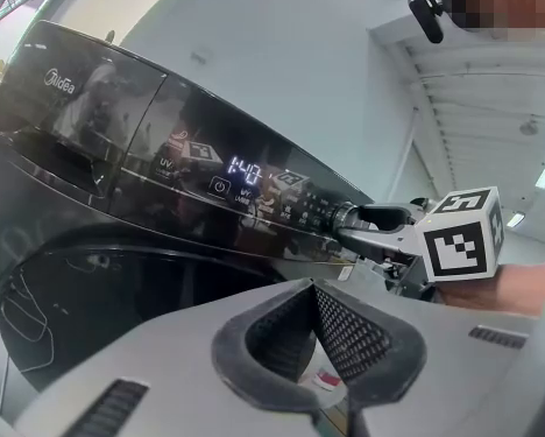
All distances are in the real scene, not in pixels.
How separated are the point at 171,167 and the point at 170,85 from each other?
0.226ft

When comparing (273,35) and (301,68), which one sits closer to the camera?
(273,35)

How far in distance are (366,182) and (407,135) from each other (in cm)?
95.8

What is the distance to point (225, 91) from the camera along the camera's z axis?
0.75m

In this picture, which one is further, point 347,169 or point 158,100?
point 347,169

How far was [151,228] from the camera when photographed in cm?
14.8

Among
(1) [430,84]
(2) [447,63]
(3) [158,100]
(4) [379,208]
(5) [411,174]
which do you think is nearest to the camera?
(3) [158,100]

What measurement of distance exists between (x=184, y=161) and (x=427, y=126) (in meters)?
2.81

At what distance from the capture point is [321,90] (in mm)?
938

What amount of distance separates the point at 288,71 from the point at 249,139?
1020 millimetres

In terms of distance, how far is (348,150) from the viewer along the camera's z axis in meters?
1.21

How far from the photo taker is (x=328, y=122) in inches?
41.34

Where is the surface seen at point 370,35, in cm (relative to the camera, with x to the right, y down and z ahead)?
(78.7, -160.1, 87.7)

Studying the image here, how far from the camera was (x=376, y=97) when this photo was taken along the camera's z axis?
114.1 centimetres

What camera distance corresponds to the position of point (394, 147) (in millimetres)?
1471

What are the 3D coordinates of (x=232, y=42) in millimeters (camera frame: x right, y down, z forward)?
(-260, -884, 653)

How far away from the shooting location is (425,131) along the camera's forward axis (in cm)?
164.9

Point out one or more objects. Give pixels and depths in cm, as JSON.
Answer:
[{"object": "lit display", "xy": [243, 169], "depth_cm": 16.9}]
